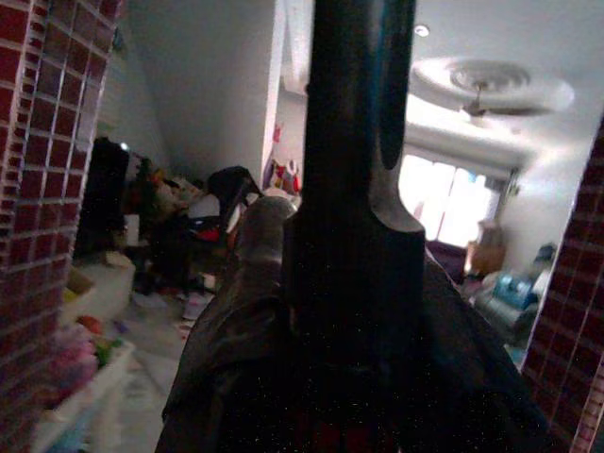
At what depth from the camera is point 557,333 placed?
0.640 meters

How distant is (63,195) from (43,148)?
8.9 cm

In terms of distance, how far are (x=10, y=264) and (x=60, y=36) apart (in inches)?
11.99

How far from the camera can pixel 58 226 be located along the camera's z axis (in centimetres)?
57.9

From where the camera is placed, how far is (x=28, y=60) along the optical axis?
45.5 centimetres

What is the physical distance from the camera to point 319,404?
0.061 m

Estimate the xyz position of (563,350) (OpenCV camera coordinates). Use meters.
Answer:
(0.415, 0.203, 0.615)

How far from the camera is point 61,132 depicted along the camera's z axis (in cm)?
53.9

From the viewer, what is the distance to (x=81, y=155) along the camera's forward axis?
1.945ft

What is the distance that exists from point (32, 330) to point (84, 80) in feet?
1.259

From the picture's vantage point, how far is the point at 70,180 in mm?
583

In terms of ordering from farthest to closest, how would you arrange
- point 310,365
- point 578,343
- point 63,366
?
1. point 63,366
2. point 578,343
3. point 310,365

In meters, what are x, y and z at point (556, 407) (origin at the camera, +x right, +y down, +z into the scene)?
(0.389, 0.284, 0.594)

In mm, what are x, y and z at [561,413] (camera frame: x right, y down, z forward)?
(388, 289, 583)

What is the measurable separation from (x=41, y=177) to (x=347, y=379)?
1.946 feet

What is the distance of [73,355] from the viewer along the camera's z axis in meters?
0.882

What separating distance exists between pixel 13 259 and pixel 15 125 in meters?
0.174

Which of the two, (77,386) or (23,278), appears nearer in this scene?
(23,278)

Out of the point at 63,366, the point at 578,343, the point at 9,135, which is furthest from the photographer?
the point at 63,366

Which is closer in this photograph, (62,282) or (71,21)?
(71,21)

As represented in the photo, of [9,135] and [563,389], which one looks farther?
[563,389]

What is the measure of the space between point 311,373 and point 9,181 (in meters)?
0.551

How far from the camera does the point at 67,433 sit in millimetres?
1042
